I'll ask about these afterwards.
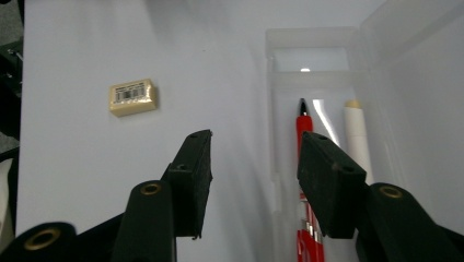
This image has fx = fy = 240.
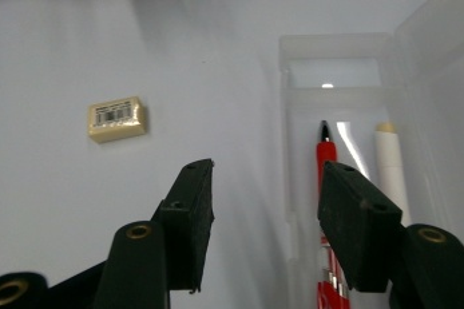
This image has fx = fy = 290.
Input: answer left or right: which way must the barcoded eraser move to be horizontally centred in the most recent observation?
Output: Right
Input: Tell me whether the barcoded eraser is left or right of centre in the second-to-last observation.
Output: Left
